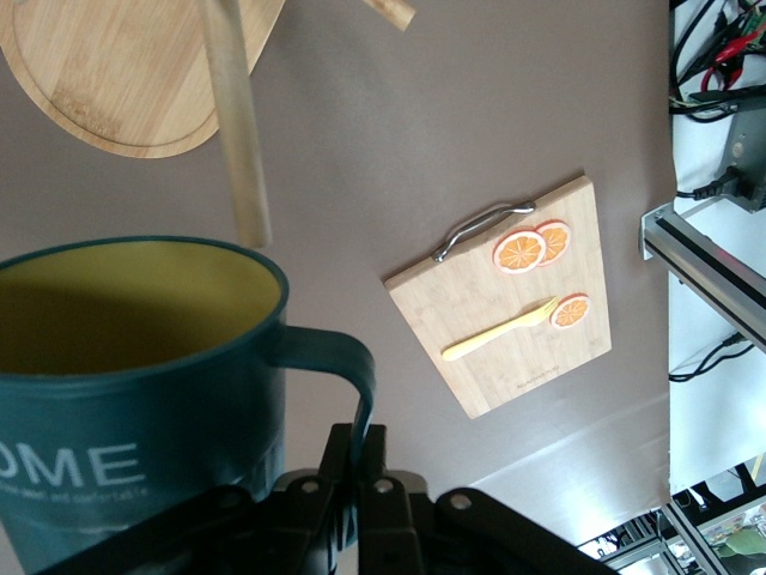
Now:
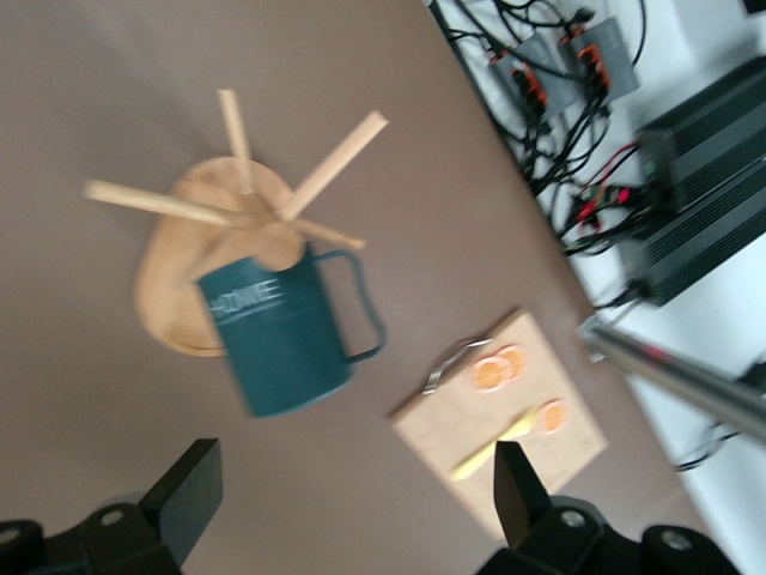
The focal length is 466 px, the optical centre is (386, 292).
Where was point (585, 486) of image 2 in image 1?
[571, 382]
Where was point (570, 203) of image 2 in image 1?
[714, 31]
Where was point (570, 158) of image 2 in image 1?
out of view
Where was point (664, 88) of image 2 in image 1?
out of view
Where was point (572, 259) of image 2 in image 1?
[677, 120]
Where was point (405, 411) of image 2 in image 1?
[405, 276]
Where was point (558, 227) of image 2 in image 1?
[682, 66]
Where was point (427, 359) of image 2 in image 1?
[451, 218]
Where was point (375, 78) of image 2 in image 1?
out of view
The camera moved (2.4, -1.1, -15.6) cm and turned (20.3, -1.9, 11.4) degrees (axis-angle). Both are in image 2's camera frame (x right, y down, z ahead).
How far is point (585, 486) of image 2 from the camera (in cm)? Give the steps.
Same point in image 1: (571, 382)
Lens distortion: small
With the camera's turn undone = (571, 382) rotated by (-20.3, 1.9, -11.4) degrees = (649, 527)
Shift in x = 649 - 585 = 64 px
Pixels from centre = 649 - 386 = 263 px
Depth = (focal length * move right - pixels from centre * move ahead) / shift = (466 * 2.4 - 263 * (-15.6)) / 64 = (1118.4 - (-4102.8)) / 64 = 5221.2 / 64 = 81.6 cm
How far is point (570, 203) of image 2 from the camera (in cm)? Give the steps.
Same point in image 1: (714, 31)
Lens distortion: small
With the camera's turn undone = (714, 31) rotated by (-20.3, 1.9, -11.4) degrees = (654, 163)
Shift in x = 654 - 570 = 84 px
Pixels from centre = 654 - 386 = 268 px
Depth = (focal length * move right - pixels from centre * move ahead) / shift = (466 * 2.4 - 268 * (-15.6)) / 84 = (1118.4 - (-4180.8)) / 84 = 5299.2 / 84 = 63.1 cm
